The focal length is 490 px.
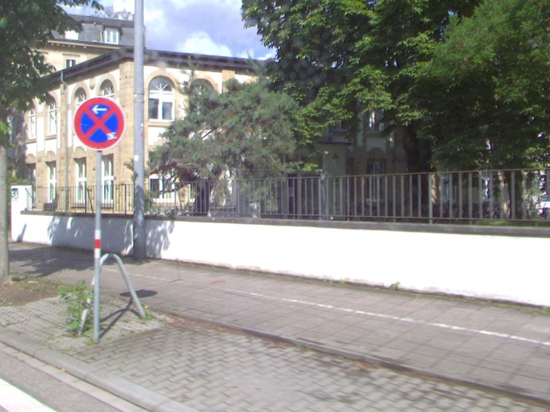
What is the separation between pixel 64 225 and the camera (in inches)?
548

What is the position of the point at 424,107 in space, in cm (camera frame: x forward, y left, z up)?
(1821, -526, 339)

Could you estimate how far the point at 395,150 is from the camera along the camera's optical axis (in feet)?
91.6

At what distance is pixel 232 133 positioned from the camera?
17.0 meters

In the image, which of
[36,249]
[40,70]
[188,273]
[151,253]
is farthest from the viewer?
[36,249]

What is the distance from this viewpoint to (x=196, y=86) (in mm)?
17392

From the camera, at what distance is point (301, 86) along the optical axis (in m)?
17.3

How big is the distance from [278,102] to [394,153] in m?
13.2

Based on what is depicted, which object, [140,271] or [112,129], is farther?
[140,271]

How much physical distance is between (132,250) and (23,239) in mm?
5944

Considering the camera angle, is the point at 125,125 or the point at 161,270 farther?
the point at 161,270

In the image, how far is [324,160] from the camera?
23922 millimetres

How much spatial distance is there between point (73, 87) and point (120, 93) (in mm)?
4593

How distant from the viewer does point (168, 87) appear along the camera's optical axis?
25.9 m

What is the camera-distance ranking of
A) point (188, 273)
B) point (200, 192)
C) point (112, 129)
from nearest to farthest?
point (112, 129), point (188, 273), point (200, 192)

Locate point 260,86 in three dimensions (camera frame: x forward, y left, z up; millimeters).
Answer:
(17245, 533, 4052)

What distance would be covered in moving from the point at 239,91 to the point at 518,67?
9157 millimetres

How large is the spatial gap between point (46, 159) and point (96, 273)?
1998 cm

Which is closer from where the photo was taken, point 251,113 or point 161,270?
point 161,270

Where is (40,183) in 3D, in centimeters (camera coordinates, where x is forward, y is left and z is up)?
(2705, 1352, 119)

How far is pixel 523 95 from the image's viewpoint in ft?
40.2

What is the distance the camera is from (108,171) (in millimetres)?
23708

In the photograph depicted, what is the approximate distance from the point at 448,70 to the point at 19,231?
546 inches
